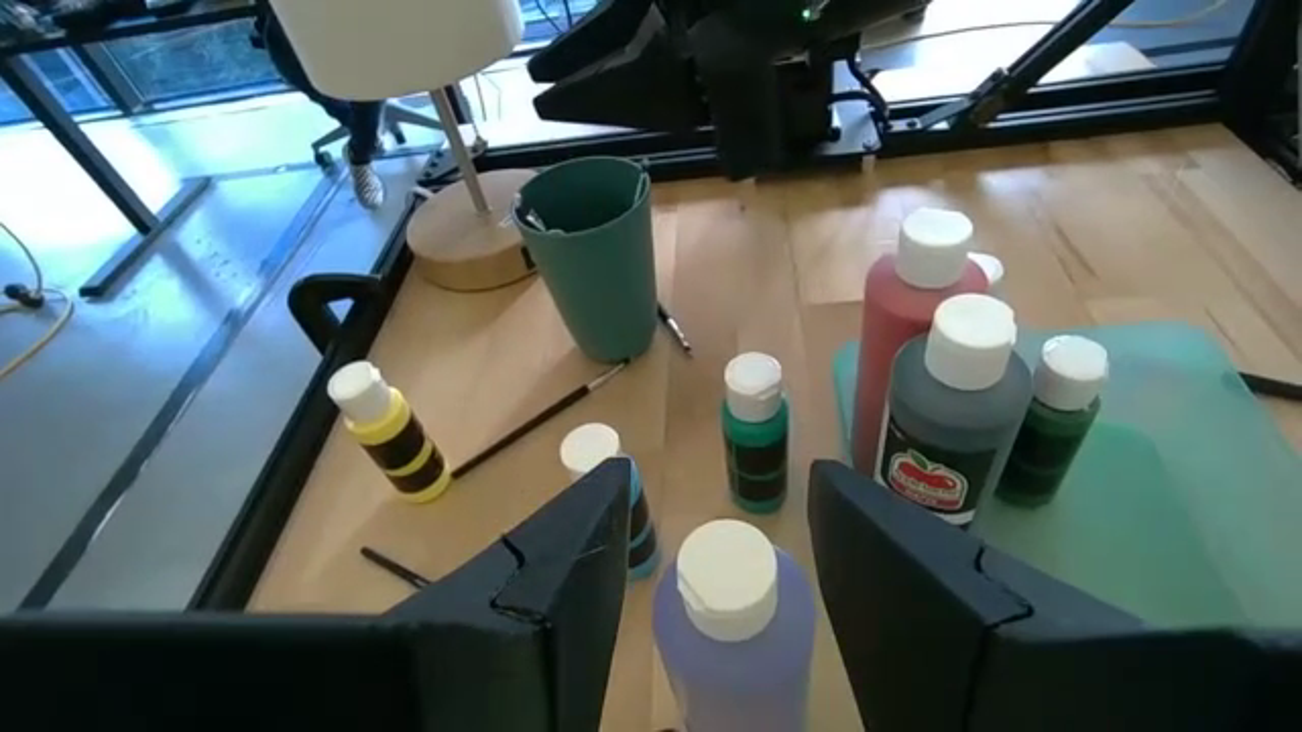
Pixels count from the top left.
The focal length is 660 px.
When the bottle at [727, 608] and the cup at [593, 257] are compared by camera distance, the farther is the cup.
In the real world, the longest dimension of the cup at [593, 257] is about 13 centimeters.
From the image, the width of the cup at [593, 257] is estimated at 7 centimeters.
